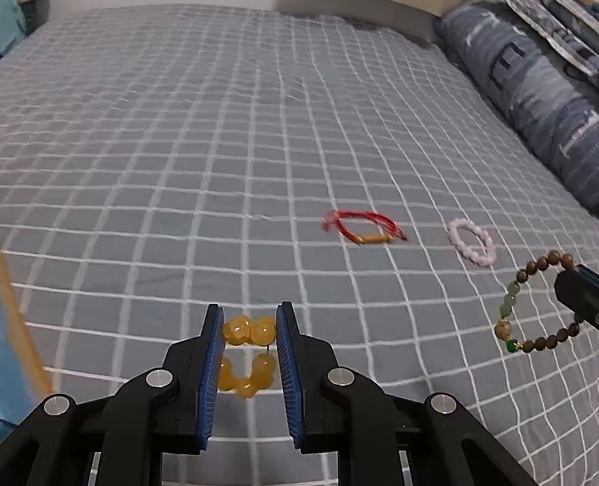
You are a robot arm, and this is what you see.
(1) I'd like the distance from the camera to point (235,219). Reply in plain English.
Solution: From where the picture was taken, point (235,219) is about 34cm away.
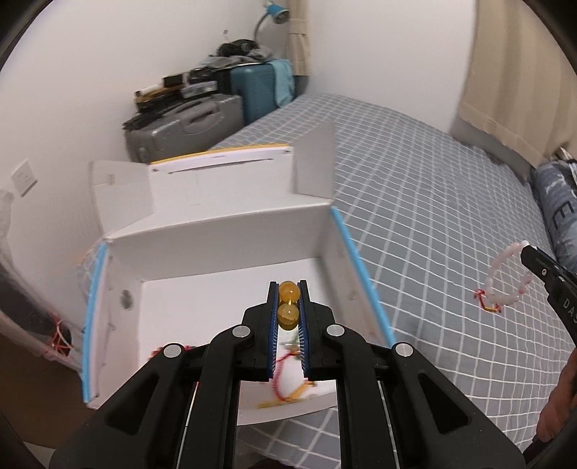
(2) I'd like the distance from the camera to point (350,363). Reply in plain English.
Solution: From where the picture was taken, point (350,363) is about 6cm away.
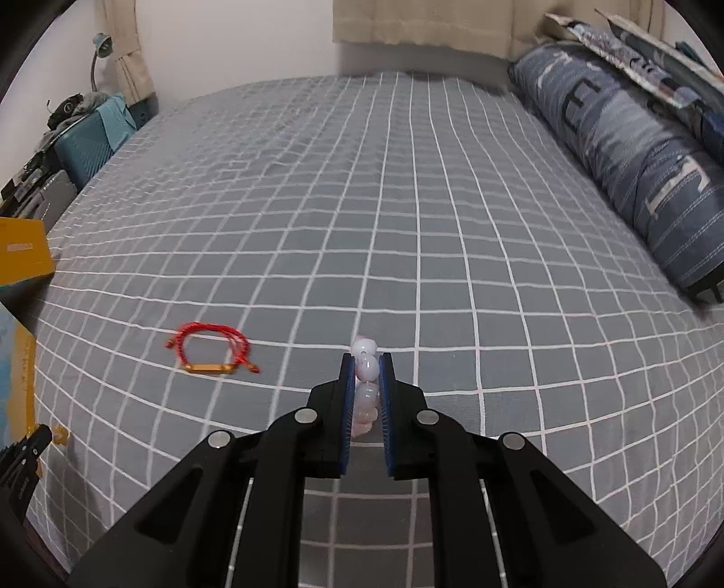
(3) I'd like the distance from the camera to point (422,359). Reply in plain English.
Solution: From where the picture was taken, point (422,359) is about 21cm away.
